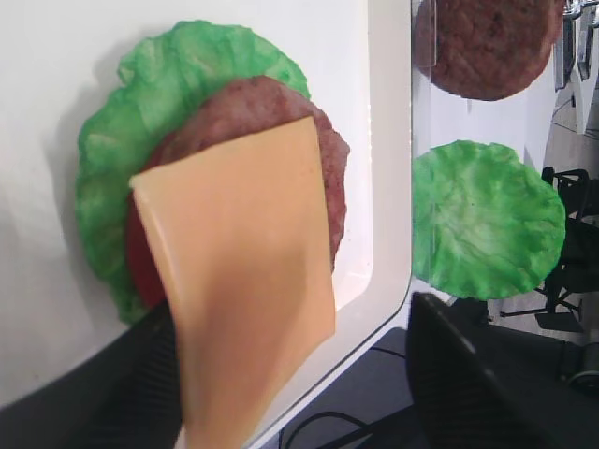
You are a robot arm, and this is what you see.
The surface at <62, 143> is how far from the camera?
14.2 centimeters.

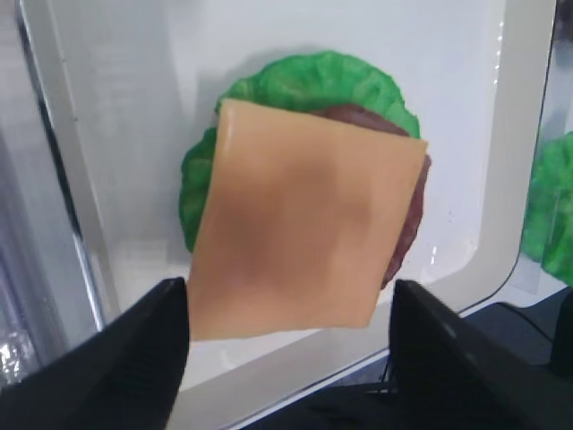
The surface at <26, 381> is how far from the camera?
7.0 centimeters.

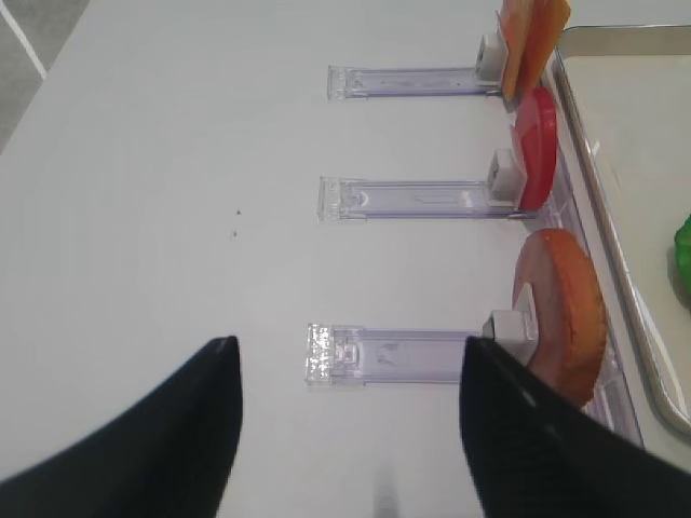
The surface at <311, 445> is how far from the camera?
30.2 centimeters.

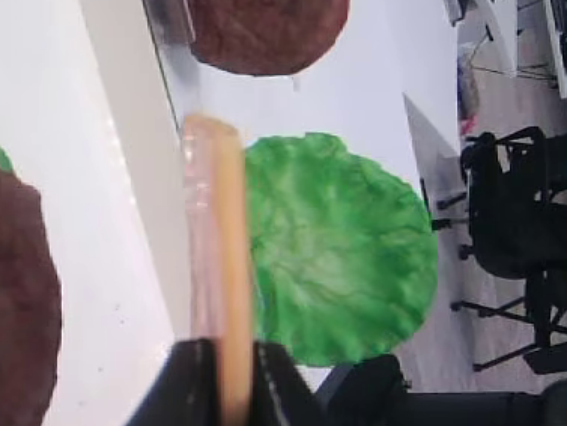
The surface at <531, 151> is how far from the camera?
286.6 centimeters.

